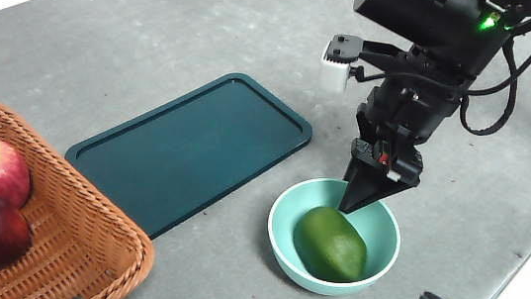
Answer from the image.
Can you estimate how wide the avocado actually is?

Approx. 5.4 centimeters

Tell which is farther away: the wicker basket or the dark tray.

The dark tray

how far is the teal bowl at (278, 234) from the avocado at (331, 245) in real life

Approx. 5.3 centimeters

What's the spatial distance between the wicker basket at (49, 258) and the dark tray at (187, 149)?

Approx. 19.3 centimeters

